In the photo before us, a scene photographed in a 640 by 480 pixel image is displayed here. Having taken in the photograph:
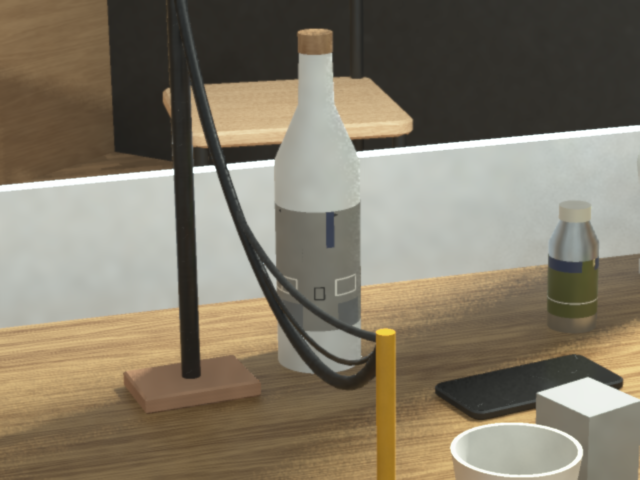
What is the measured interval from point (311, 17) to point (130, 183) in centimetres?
271.7

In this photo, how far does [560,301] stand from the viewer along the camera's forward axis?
65.11 inches

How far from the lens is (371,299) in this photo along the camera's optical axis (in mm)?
1758

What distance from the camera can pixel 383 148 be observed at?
4.434 metres

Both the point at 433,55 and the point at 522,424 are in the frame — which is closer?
the point at 522,424

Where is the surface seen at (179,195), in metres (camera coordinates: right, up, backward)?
(-0.118, 0.037, -1.473)

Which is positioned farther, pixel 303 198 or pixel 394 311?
pixel 394 311

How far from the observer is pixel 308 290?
1548 millimetres

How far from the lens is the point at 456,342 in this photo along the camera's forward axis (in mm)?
1640

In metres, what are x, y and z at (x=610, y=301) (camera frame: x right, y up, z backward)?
(0.288, -0.061, -1.743)

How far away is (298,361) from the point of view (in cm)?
157.2

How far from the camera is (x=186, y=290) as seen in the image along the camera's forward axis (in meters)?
1.497

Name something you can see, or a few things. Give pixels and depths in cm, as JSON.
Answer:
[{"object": "phone", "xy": [519, 385], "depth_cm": 151.6}]

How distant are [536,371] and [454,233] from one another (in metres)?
0.396

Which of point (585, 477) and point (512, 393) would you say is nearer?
point (585, 477)

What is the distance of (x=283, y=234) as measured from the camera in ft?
5.076

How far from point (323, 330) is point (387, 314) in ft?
0.556

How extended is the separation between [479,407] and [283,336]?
0.205 meters
